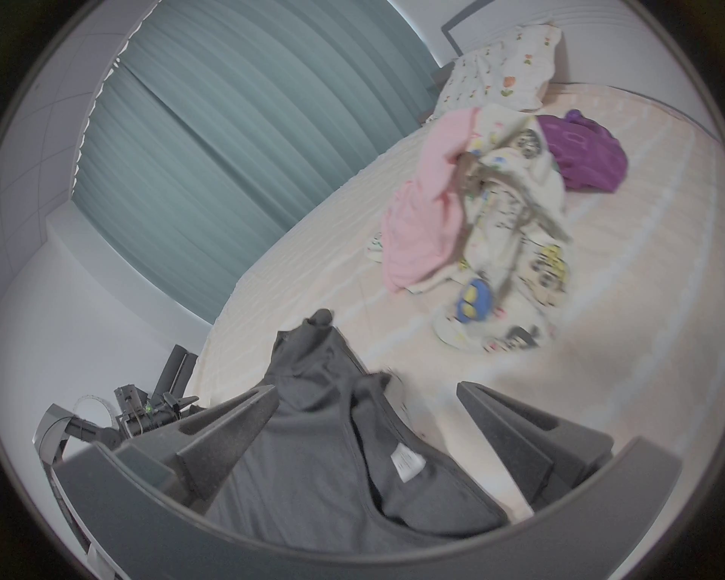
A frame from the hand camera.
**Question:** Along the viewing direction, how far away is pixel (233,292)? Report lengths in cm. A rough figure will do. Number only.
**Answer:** 121

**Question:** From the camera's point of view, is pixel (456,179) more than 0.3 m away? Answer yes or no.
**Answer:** no

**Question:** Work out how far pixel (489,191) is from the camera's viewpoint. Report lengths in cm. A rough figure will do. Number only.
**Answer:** 15

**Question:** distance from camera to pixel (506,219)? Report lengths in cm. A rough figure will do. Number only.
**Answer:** 14

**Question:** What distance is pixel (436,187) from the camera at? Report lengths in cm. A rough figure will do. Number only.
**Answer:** 17

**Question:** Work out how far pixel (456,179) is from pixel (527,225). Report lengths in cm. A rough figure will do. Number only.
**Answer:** 8

